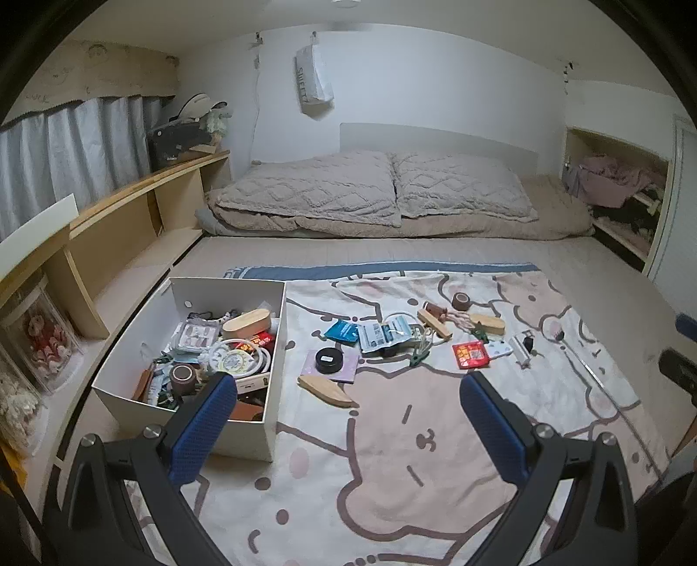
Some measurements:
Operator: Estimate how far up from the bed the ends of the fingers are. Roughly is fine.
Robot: 26 centimetres
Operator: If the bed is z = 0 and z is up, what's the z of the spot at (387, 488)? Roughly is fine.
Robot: 0 centimetres
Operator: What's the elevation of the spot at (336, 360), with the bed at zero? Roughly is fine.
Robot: 2 centimetres
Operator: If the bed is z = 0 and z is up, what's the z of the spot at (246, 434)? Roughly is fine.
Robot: 9 centimetres
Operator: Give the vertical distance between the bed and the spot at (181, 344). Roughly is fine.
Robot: 8 centimetres
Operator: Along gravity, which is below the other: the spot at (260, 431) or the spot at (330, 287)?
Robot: the spot at (330, 287)
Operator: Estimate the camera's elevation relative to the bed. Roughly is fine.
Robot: 36 centimetres
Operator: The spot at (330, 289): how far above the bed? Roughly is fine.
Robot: 2 centimetres
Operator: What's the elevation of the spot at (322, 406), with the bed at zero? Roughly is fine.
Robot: 0 centimetres
